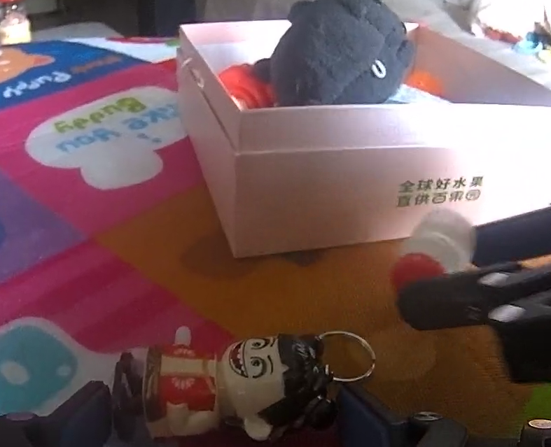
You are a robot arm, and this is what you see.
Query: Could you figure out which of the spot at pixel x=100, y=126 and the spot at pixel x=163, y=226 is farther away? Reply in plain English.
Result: It's the spot at pixel x=100, y=126.
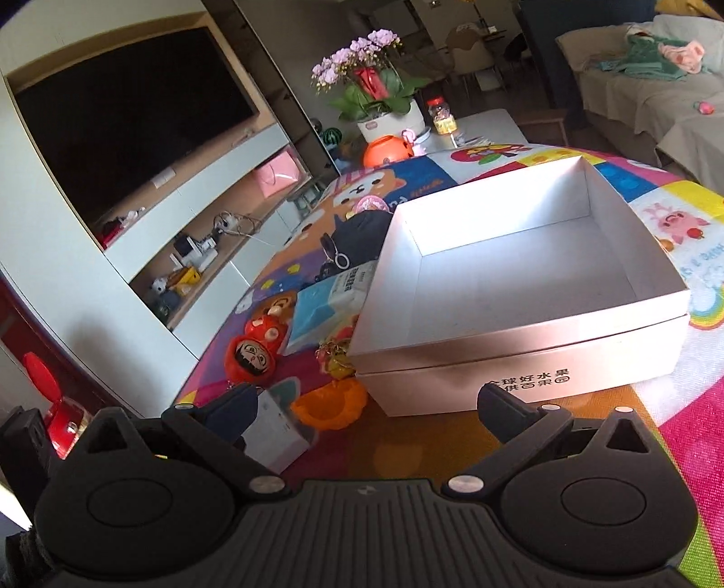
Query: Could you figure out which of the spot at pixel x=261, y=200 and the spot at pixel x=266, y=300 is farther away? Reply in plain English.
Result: It's the spot at pixel x=261, y=200.
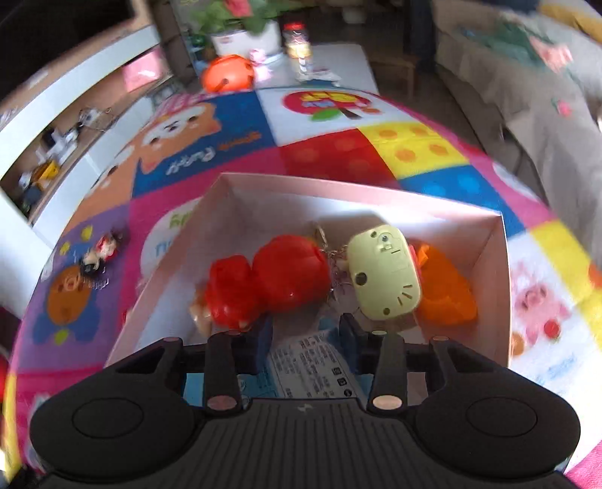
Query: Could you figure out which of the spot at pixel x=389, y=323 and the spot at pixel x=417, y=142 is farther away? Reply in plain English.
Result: It's the spot at pixel x=417, y=142.
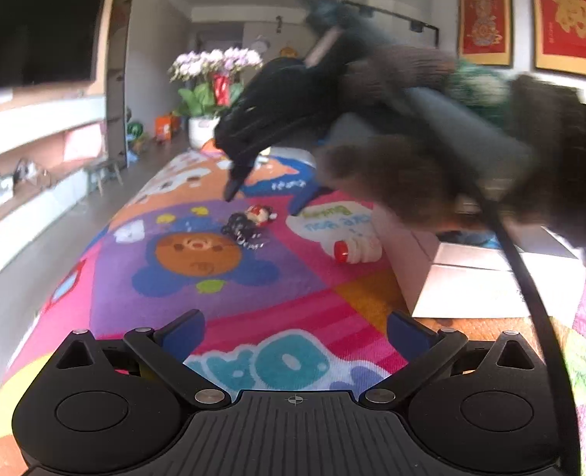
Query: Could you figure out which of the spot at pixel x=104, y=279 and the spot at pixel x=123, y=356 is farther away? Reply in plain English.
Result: It's the spot at pixel x=104, y=279.
